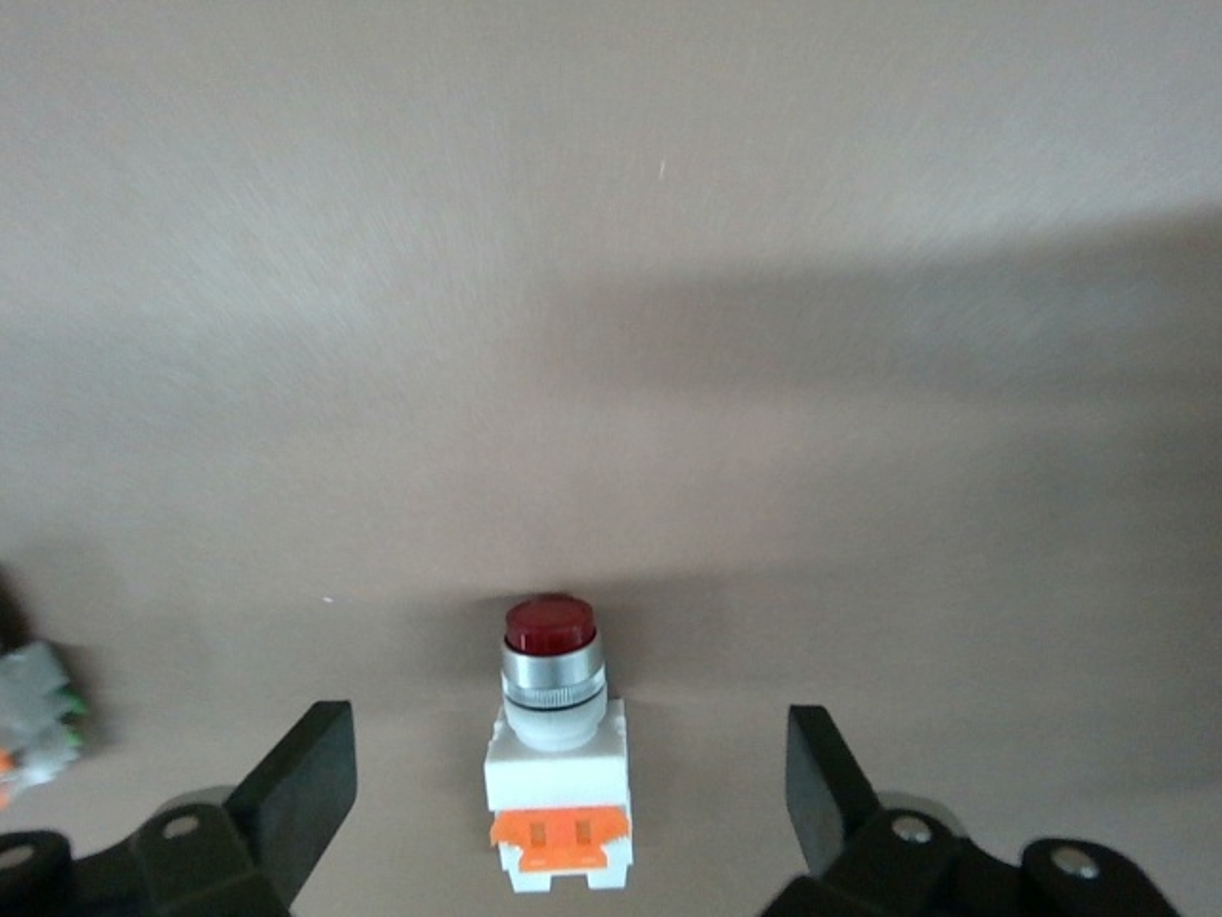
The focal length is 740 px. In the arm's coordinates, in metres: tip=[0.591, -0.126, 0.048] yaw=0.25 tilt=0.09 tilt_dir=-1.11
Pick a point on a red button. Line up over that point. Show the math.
Red button: at (556, 736)
Going straight down, the gripper lands at: (574, 700)
Error right in the image ≈ -0.005 m
Error up in the image ≈ -0.009 m
Image right, in the arm's axes = (cos(yaw), sin(yaw)) = (cos(0.25), sin(0.25)) = (0.969, 0.247)
Image up, in the arm's axes = (-sin(yaw), cos(yaw)) = (-0.247, 0.969)
Move = error right · image right + error up · image up = -0.005 · (0.969, 0.247) + (-0.009) · (-0.247, 0.969) = (-0.003, -0.010) m
New position = tip + move = (0.591, -0.126) + (-0.003, -0.010) = (0.588, -0.136) m
Distance to move = √((-0.003)² + (-0.010)²) = 0.010 m
Lined up already (within 0.02 m)? 0.010 < 0.02, so yes
